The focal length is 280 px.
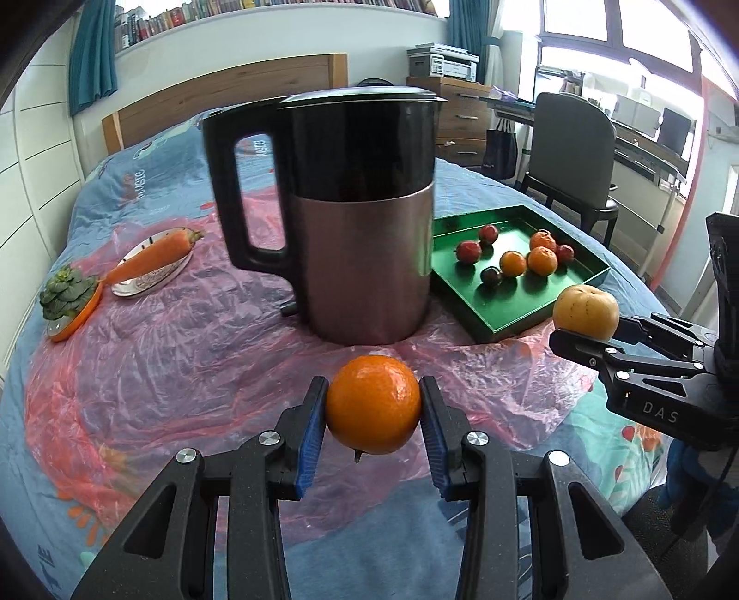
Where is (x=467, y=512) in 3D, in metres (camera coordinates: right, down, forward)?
(0.074, 0.154, 0.169)

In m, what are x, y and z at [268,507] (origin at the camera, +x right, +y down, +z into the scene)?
(-0.024, 0.046, 0.052)

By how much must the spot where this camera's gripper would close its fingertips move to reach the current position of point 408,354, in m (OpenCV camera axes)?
(0.037, 0.006, 0.140)

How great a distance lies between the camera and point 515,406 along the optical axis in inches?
8.62

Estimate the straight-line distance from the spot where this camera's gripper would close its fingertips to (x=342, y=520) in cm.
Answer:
12.7

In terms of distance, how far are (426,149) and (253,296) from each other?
257 millimetres

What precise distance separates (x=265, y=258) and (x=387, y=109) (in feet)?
0.555

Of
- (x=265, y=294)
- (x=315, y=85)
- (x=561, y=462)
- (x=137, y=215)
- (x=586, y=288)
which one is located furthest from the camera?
(x=315, y=85)

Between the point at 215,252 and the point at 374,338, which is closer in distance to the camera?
the point at 374,338

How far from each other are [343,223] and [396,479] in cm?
19.8

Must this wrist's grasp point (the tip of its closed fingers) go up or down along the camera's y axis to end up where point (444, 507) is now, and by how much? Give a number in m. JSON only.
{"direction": "down", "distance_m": 0.115}

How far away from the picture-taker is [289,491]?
0.064 metres

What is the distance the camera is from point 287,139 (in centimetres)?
16.9

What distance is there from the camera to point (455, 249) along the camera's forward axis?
40.9 centimetres

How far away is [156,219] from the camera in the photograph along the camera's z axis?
54.9 centimetres

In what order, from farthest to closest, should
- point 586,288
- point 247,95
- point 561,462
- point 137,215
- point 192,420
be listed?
point 247,95 → point 137,215 → point 192,420 → point 586,288 → point 561,462

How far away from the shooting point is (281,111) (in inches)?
6.11

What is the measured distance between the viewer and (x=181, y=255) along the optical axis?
1.301 feet

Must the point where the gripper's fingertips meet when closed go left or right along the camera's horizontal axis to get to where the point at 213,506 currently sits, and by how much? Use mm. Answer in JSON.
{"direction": "left", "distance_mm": 47}

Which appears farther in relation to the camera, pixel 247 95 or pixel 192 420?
pixel 247 95

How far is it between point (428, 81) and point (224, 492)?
201.9 centimetres

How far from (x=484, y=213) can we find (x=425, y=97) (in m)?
0.335

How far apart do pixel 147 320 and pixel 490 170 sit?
6.114ft

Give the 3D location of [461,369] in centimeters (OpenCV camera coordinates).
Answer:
(8.4, 5.2, 24.7)

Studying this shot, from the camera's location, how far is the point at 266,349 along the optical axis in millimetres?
279

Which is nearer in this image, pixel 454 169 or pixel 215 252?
pixel 215 252

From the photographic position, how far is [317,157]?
0.170 m
